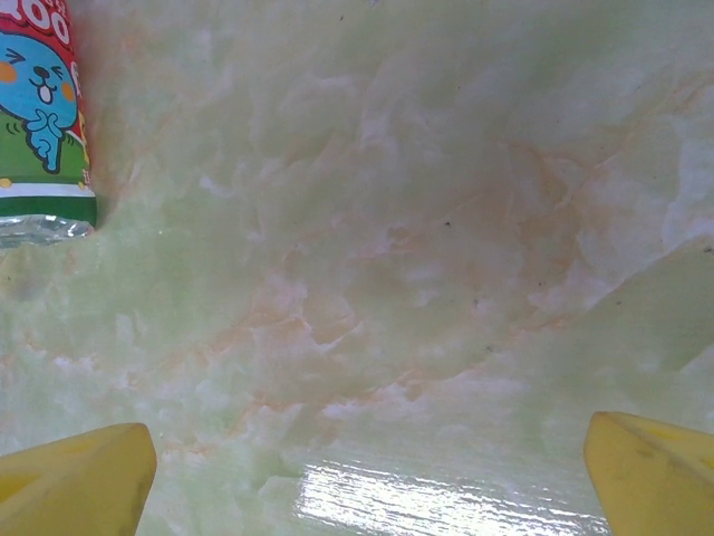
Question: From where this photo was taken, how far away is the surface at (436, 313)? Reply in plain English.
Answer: Roughly 14.3 cm from the viewpoint.

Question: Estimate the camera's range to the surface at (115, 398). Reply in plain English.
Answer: 21.9 cm.

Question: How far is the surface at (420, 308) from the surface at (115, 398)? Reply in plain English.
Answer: About 17.0 cm.

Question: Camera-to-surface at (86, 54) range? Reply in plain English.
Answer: Its depth is about 22.5 cm.

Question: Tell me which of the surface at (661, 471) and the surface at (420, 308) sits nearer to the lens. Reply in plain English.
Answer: The surface at (661, 471) is closer.

